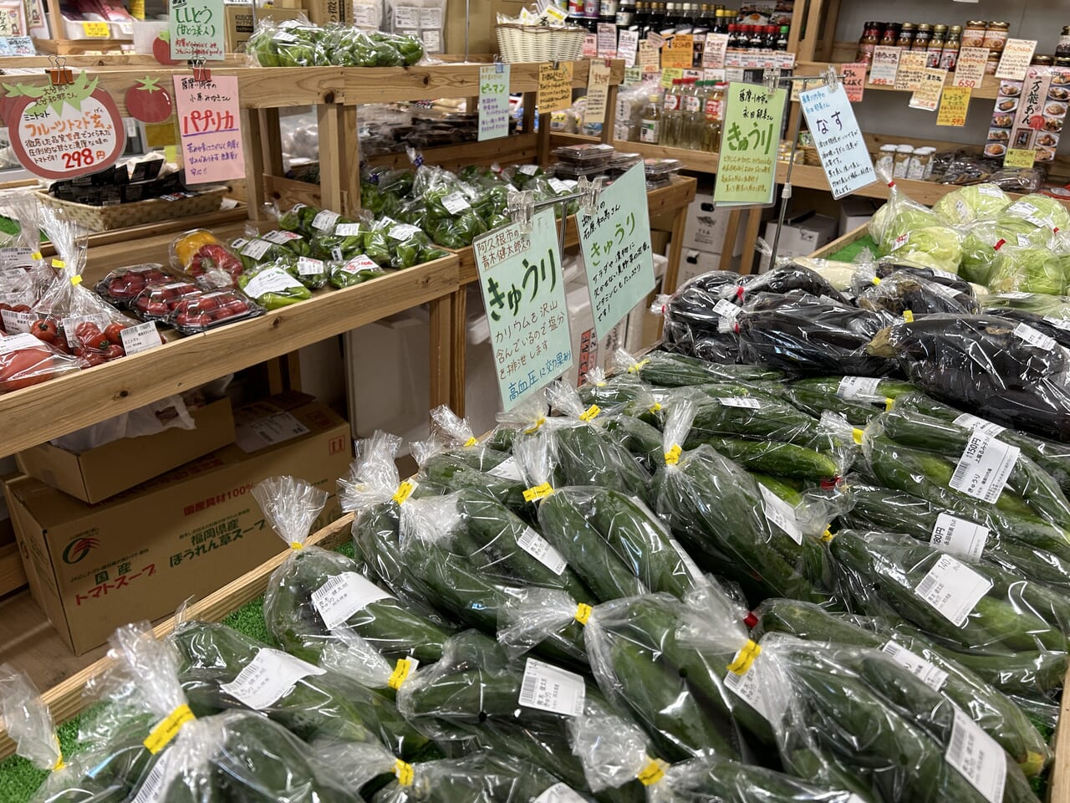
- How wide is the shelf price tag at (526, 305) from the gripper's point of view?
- about 0.10 m
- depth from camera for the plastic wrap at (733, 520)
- about 0.91 m
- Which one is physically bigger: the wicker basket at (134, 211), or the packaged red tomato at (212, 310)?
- the wicker basket
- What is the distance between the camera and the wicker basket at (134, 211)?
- about 1.65 m
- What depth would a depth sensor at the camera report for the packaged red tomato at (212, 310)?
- about 1.33 m
